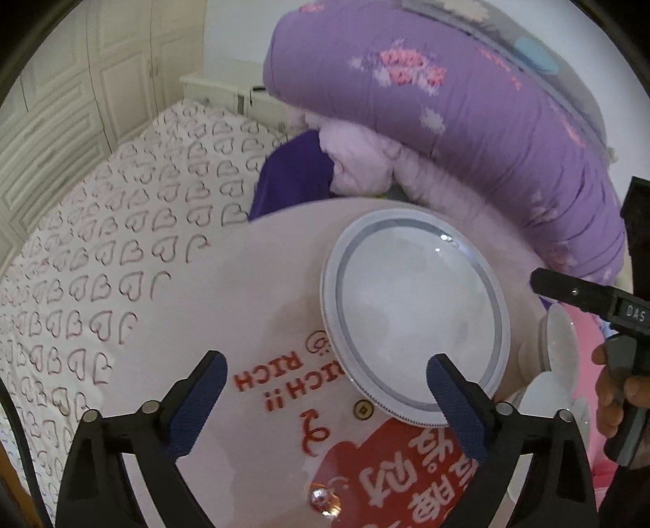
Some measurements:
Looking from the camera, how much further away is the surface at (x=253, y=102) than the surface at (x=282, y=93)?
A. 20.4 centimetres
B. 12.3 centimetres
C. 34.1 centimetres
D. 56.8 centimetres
D
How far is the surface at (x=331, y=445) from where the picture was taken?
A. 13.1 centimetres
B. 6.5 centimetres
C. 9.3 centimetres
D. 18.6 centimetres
D
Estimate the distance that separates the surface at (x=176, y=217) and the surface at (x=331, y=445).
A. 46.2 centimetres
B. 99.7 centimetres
B
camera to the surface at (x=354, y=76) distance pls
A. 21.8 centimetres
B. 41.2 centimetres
B
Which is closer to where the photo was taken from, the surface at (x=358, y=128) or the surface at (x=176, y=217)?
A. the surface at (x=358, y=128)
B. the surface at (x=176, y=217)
A
